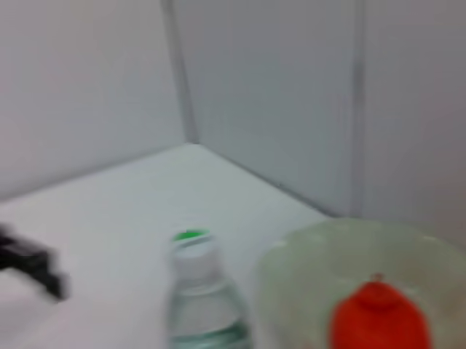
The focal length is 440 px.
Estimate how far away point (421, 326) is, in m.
0.37
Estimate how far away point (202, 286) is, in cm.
27.2
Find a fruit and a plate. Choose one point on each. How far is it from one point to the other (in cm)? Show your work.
Fruit: pixel (377, 319), depth ≈ 36.4 cm
Plate: pixel (306, 276), depth ≈ 47.1 cm
Offset in the image plane ≈ 4.3 cm
Depth offset = 47.1 − 36.4 = 10.7 cm
Distance = √(offset in the image plane² + depth offset²) = √(4.3² + 10.7²) = 11.5 cm
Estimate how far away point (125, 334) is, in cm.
44.2
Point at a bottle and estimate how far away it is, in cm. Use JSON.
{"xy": [200, 291], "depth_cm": 27.2}
